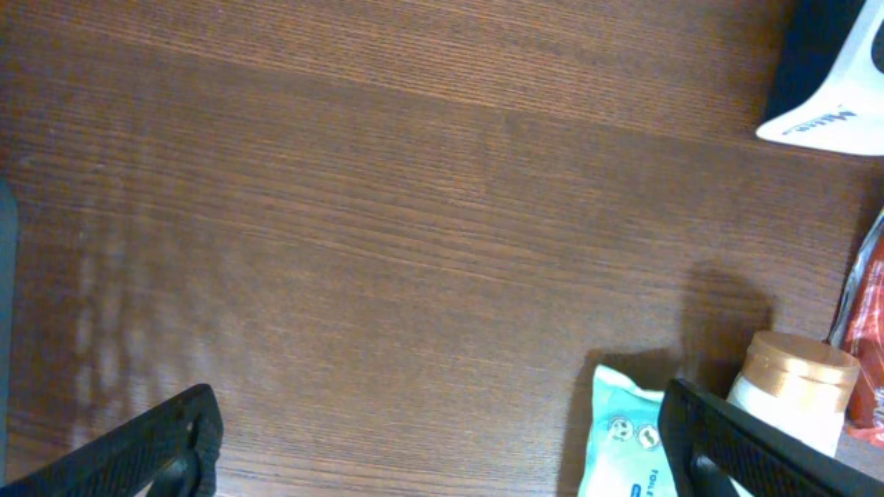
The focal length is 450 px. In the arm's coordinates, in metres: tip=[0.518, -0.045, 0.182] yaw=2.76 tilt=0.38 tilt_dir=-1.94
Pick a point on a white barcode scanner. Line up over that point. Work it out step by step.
White barcode scanner: at (823, 112)
Going straight down, the gripper lands at: (442, 278)
Gap right in the image ≈ 0.192 m
Gap up in the image ≈ 0.094 m
Image right, in the arm's axes = (cos(yaw), sin(yaw)) = (cos(2.76), sin(2.76)) = (-0.928, 0.372)
Image up, in the arm's axes = (-sin(yaw), cos(yaw)) = (-0.372, -0.928)
Move = gap right × image right + gap up × image up = 0.192 × (-0.928, 0.372) + 0.094 × (-0.372, -0.928) = (-0.213, -0.016) m
New position = tip + move = (0.518, -0.045) + (-0.213, -0.016) = (0.305, -0.061) m
Distance to move = √((-0.213)² + (-0.016)²) = 0.214 m
Lined up to begin with (within 0.02 m)? 0.214 ≥ 0.02, so no
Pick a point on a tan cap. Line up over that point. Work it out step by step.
Tan cap: at (796, 366)
Going straight down, the gripper lands at: (442, 278)
Gap right in the image ≈ 0.191 m
Gap up in the image ≈ -0.040 m
Image right, in the arm's axes = (cos(yaw), sin(yaw)) = (cos(2.76), sin(2.76)) = (-0.928, 0.372)
Image up, in the arm's axes = (-sin(yaw), cos(yaw)) = (-0.372, -0.928)
Move = gap right × image right + gap up × image up = 0.191 × (-0.928, 0.372) + (-0.040) × (-0.372, -0.928) = (-0.162, 0.108) m
New position = tip + move = (0.518, -0.045) + (-0.162, 0.108) = (0.356, 0.063) m
Distance to move = √((-0.162)² + 0.108²) = 0.195 m
Lined up to begin with (within 0.02 m)? 0.195 ≥ 0.02, so no
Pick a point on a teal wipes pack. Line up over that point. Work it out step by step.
Teal wipes pack: at (627, 464)
Going straight down, the gripper lands at: (442, 278)
Gap right in the image ≈ 0.110 m
Gap up in the image ≈ -0.106 m
Image right, in the arm's axes = (cos(yaw), sin(yaw)) = (cos(2.76), sin(2.76)) = (-0.928, 0.372)
Image up, in the arm's axes = (-sin(yaw), cos(yaw)) = (-0.372, -0.928)
Move = gap right × image right + gap up × image up = 0.110 × (-0.928, 0.372) + (-0.106) × (-0.372, -0.928) = (-0.063, 0.139) m
New position = tip + move = (0.518, -0.045) + (-0.063, 0.139) = (0.455, 0.094) m
Distance to move = √((-0.063)² + 0.139²) = 0.153 m
Lined up to begin with (within 0.02 m)? 0.153 ≥ 0.02, so no
